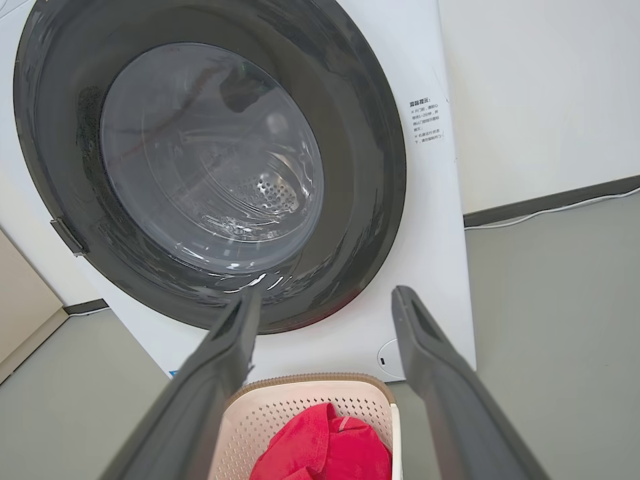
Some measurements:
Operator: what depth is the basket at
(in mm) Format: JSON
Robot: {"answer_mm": 487}
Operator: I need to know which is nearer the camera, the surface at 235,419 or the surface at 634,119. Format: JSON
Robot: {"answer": "surface at 235,419"}
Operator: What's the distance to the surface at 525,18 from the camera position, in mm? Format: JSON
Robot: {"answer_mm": 568}
